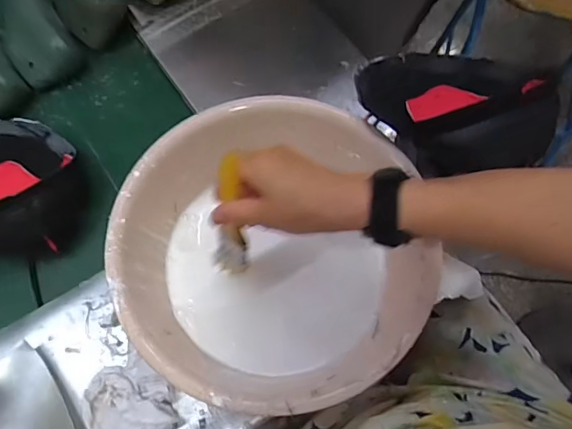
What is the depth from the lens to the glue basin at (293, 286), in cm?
48.4
